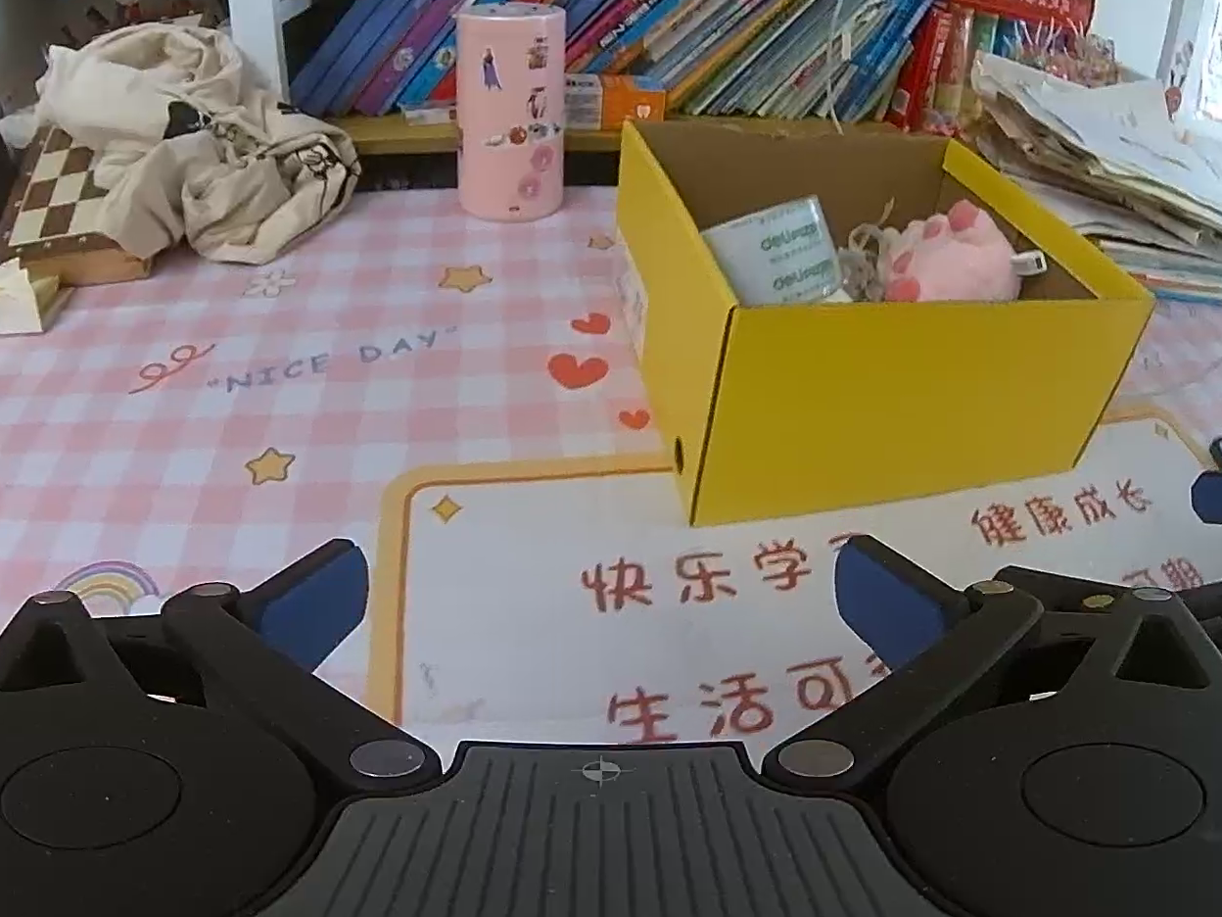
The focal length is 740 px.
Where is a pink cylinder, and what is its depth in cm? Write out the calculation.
Position in the image: (510, 114)
Endpoints: (454, 102), (565, 102)
Span in the image = 565 - 454 = 111 px
Real span ≈ 8.4 cm
Depth = focal length · real span / span in the image = 740 · 8.4 / 111 = 56.0 cm
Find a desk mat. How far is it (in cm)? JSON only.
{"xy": [114, 417], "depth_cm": 35.9}
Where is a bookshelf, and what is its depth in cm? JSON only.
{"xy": [701, 16], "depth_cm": 63.6}
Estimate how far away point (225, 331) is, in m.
0.43
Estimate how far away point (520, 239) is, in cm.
54.4
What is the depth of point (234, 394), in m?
0.38
